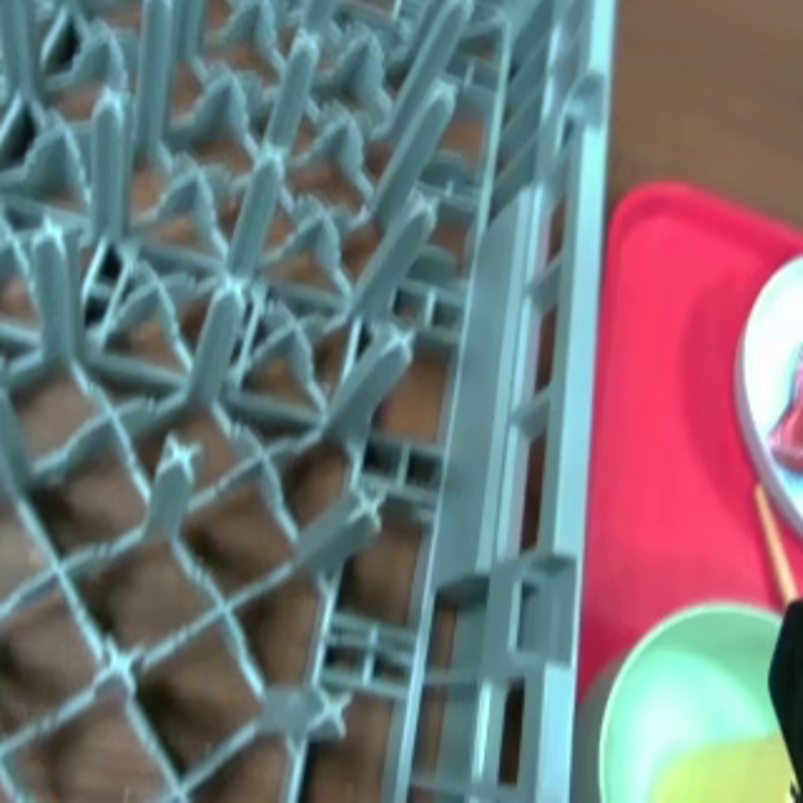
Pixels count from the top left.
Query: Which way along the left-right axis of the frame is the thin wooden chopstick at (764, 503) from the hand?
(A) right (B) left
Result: A
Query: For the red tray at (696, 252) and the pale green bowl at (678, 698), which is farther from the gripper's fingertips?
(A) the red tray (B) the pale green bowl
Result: A
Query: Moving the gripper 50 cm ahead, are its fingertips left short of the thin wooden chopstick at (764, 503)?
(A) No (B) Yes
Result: A
